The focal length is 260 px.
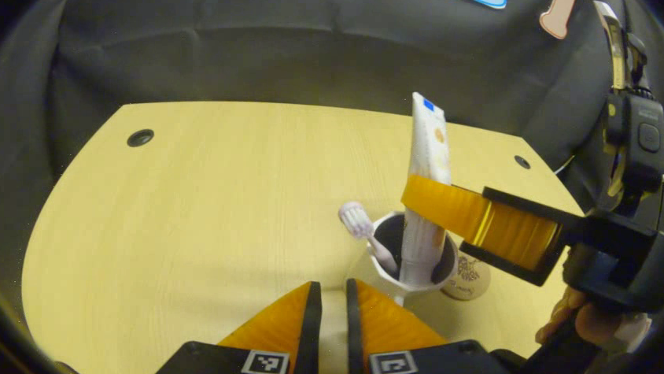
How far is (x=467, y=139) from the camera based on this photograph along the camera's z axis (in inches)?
21.26

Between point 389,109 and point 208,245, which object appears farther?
point 389,109

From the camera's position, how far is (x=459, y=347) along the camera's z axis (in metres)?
0.066

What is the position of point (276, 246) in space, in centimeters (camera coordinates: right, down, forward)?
(-6.2, 7.6, 26.9)

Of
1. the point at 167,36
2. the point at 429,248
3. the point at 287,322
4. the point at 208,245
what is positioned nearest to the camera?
the point at 287,322

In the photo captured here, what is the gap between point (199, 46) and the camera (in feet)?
1.263

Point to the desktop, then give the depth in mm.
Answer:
(205, 205), 291 mm

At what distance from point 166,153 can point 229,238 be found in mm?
216

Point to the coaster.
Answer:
(466, 277)

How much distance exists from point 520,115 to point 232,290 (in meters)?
0.849

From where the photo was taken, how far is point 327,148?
1.377 feet

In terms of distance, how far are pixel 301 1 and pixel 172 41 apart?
28.1cm

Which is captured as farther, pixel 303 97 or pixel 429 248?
pixel 303 97

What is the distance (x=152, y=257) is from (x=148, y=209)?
0.080 meters

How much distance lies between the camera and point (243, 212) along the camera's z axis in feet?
0.967

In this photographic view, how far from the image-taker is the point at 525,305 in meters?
0.237

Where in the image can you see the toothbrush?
(364, 232)

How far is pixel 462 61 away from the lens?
18.07 inches

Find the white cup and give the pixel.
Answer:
(406, 272)

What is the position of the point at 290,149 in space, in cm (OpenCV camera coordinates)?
(-6.7, -6.8, 40.0)

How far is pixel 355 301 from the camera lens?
12.1cm
